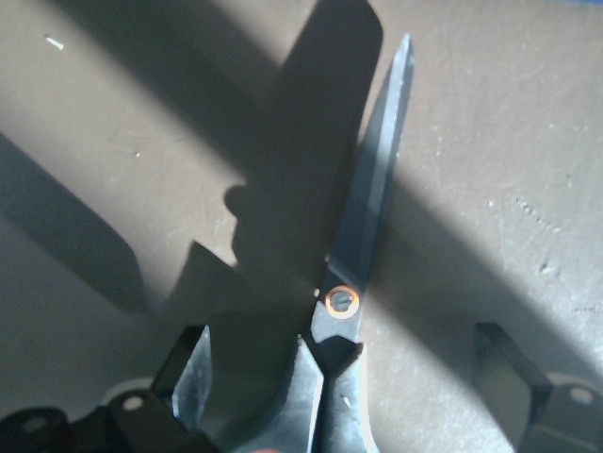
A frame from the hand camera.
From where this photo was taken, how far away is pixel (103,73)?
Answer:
13 cm
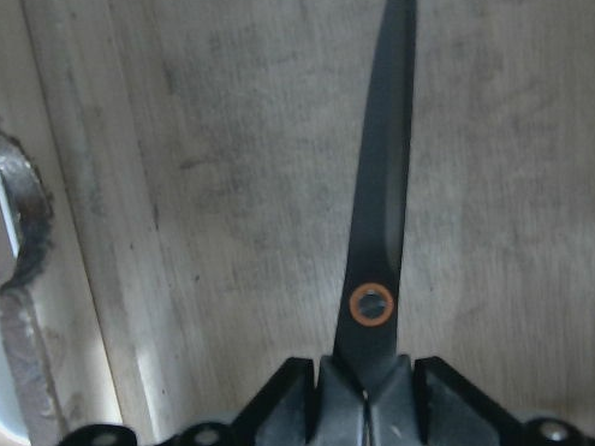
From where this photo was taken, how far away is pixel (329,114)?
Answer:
19 cm
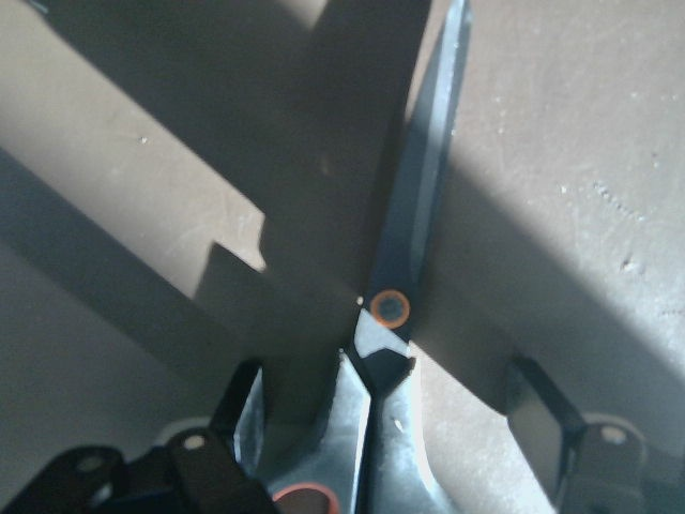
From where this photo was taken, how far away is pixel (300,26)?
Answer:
12 cm
